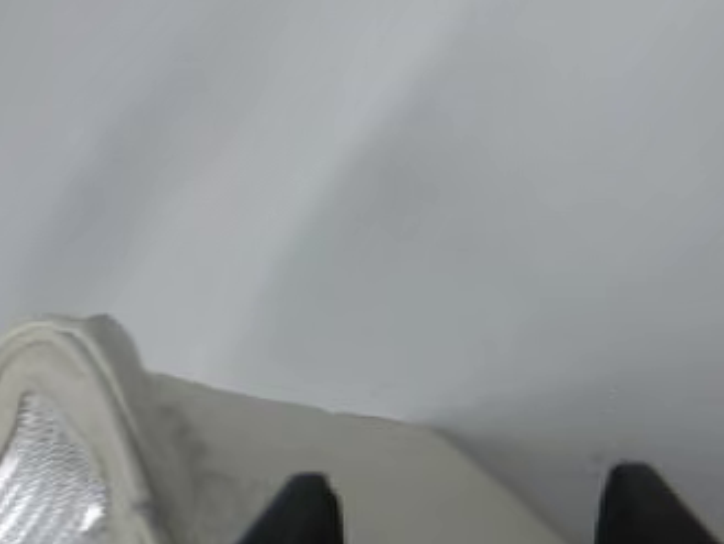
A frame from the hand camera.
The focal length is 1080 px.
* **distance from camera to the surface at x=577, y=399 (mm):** 303
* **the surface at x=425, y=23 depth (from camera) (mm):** 365
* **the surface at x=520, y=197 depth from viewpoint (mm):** 327
